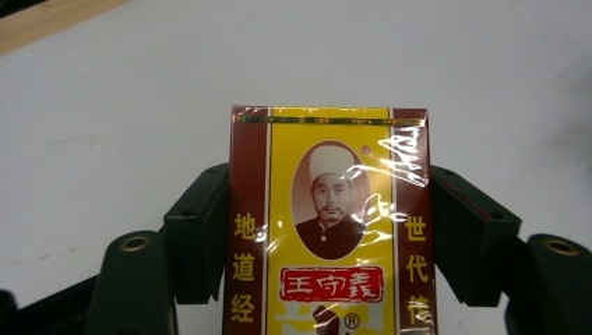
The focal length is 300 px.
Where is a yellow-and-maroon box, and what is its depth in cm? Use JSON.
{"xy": [330, 275], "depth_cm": 8.0}
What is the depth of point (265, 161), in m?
0.085
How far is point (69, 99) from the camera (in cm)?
20.6
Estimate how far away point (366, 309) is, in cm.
7.8
